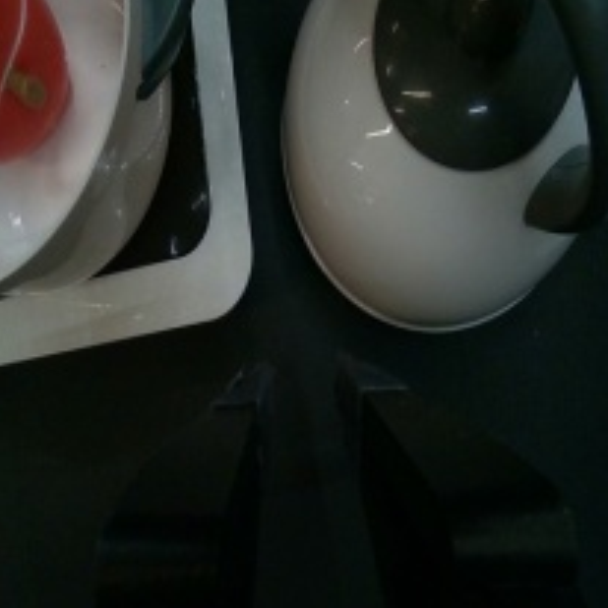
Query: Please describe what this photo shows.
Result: A robot gripper's dark jaws point towards a white kettle with a dark lid and a pale container holding something red, beside a light-rimmed square surface on a dark background.
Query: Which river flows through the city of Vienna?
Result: The Danube
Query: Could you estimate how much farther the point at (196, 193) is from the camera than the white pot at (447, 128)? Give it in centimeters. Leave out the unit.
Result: 3.5
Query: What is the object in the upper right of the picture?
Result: A kettle with a dark lid
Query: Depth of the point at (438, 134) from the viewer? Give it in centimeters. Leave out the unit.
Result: 14.7
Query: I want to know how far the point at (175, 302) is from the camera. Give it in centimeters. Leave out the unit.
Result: 17.7
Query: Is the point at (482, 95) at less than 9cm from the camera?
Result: no
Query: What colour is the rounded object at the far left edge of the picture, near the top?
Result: It is red.
